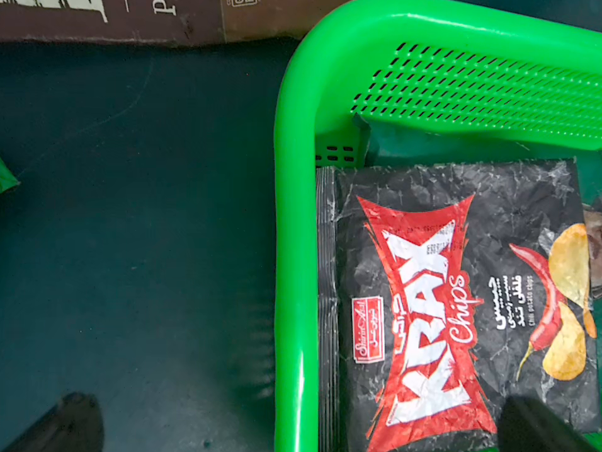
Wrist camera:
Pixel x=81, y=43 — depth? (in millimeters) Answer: 225
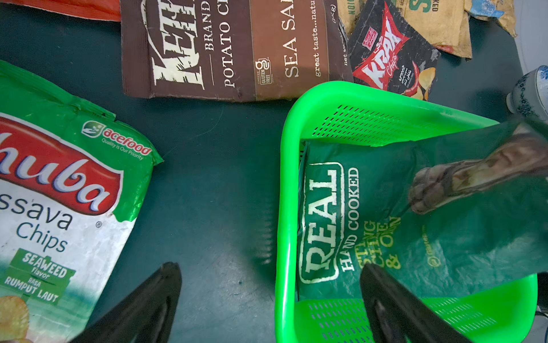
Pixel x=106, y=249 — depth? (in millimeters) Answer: 180
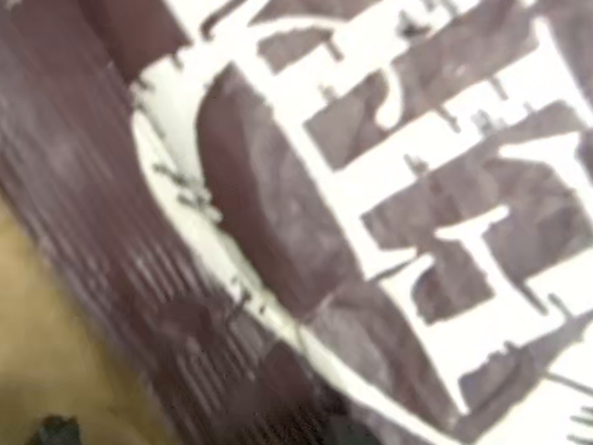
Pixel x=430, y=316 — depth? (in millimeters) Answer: 98
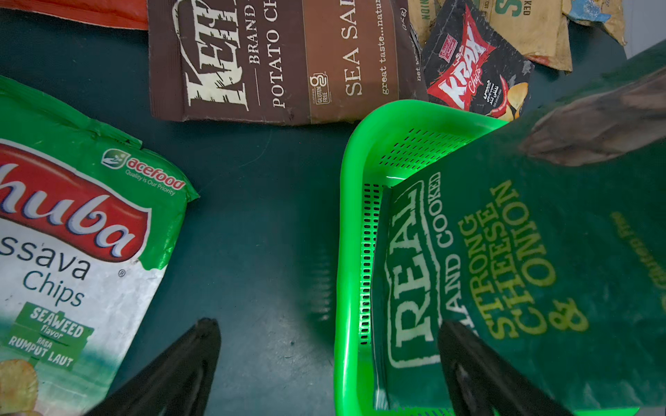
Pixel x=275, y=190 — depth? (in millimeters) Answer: 244
